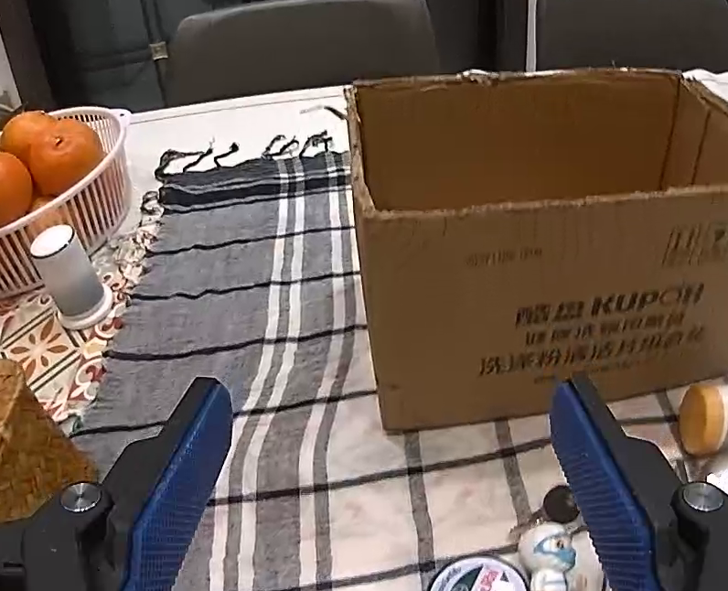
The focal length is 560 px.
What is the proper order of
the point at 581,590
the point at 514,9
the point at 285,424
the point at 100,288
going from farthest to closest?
1. the point at 514,9
2. the point at 100,288
3. the point at 285,424
4. the point at 581,590

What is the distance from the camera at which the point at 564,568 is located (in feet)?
0.75

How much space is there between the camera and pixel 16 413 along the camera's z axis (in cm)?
23.2

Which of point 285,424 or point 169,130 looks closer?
point 285,424

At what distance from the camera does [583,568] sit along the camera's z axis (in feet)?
0.80

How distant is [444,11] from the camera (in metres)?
1.58

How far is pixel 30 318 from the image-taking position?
1.371 feet

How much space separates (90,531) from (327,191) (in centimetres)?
46.2

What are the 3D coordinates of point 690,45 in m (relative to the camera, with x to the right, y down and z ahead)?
(0.510, -0.382, 0.707)

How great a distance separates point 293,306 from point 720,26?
814 mm

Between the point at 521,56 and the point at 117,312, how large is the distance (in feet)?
4.70

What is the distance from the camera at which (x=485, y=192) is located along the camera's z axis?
0.37 m

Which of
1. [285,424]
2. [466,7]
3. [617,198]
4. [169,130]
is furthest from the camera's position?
[466,7]

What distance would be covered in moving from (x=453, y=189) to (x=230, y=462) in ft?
0.74

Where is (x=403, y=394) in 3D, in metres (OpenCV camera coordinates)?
(0.020, 0.052, 0.288)

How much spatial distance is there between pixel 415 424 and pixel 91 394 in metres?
0.22

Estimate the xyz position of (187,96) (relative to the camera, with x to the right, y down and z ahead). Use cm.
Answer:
(-24.6, -26.7, 71.0)

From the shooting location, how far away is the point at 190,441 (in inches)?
3.53

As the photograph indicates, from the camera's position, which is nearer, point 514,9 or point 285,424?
point 285,424

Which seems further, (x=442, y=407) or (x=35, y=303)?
(x=35, y=303)

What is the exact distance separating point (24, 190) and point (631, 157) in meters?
0.47

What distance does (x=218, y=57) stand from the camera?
69.2 centimetres

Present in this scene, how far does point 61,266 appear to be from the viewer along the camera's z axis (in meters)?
0.37
